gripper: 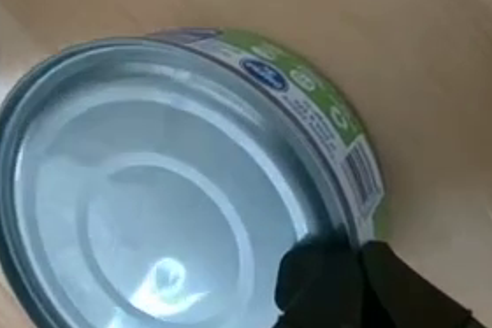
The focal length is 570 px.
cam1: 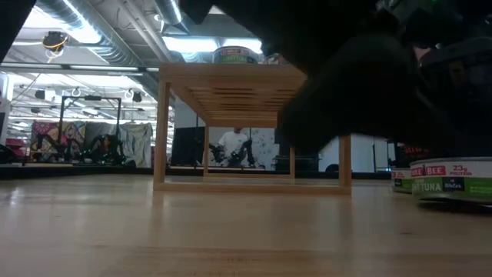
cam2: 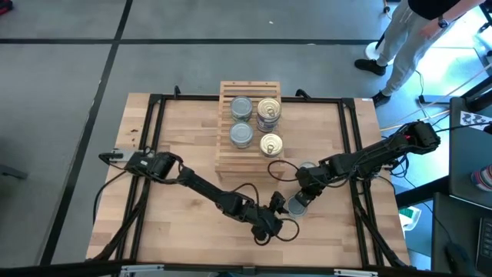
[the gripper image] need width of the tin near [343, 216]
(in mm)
Close to 82mm.

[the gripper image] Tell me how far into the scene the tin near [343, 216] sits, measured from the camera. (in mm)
Roughly 99mm from the viewpoint.

